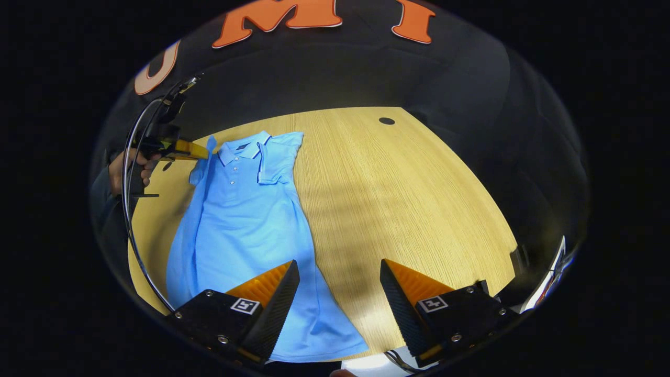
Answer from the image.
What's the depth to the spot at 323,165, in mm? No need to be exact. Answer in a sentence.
The depth is 342mm.
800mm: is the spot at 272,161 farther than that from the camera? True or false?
false
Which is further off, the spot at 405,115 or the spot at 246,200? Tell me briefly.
The spot at 405,115.
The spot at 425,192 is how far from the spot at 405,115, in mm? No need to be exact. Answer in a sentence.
That's roughly 391mm.
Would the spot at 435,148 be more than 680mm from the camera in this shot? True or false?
false
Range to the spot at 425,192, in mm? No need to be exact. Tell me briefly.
Looks like 293mm.
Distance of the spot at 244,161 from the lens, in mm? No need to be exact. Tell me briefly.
Around 352mm.
